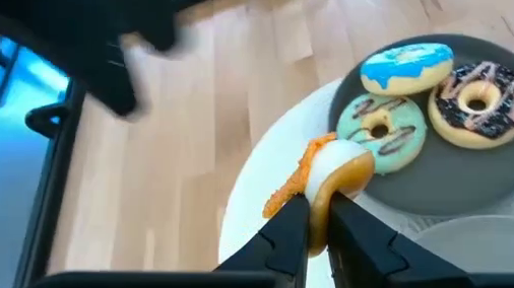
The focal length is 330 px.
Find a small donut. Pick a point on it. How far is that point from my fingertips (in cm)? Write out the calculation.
Where the fingertips would meet: pixel (319, 207), depth ≈ 11.0 cm
Small donut: pixel (406, 69), depth ≈ 28.2 cm
Forward = object depth − fingertip depth = 28.2 − 11.0 = 17.2 cm
Right of the fingertips ≈ 9.1 cm
Down from the fingertips ≈ -8.9 cm
Total distance = √(forward² + right² + down²) = √(17.2² + 9.1² + (-8.9)²) = 21.4 cm
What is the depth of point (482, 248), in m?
0.264
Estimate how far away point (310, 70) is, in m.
0.413
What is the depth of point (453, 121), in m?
0.287
